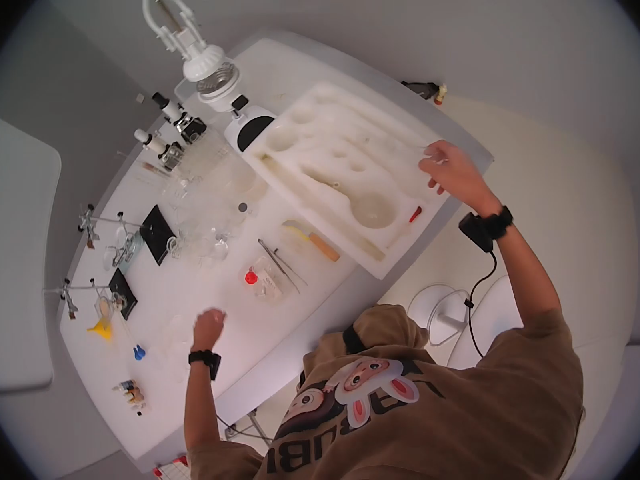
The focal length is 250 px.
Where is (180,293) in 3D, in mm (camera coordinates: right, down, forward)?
(-451, 174, 690)

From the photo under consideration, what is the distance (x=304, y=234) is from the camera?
26.34 inches

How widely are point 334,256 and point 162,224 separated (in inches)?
24.25

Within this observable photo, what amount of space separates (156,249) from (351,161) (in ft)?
2.365

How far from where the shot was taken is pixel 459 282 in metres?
1.281

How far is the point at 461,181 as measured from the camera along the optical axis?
12.23 inches

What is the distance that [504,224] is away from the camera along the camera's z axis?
10.91 inches

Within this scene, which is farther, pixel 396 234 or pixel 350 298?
pixel 350 298

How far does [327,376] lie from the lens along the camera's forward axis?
37.2 centimetres

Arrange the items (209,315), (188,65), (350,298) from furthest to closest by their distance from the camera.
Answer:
(350,298) → (209,315) → (188,65)

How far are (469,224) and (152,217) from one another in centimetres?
95.1

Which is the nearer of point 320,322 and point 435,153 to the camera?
point 435,153

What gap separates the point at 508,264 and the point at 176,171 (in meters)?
0.917

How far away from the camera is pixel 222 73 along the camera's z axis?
1.497ft

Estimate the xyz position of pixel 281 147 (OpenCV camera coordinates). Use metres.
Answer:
(-0.092, -0.217, 0.547)

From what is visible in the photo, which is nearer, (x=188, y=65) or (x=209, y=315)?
(x=188, y=65)

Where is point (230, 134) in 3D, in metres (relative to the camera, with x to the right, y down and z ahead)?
(-0.294, -0.346, 0.717)

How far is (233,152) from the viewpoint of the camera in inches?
27.89

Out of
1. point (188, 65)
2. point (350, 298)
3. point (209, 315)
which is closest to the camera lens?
point (188, 65)

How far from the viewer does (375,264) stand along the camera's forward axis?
489mm

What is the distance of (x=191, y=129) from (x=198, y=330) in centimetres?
62.3

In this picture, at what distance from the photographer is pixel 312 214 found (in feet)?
1.726

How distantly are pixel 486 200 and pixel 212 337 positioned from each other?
1.944ft
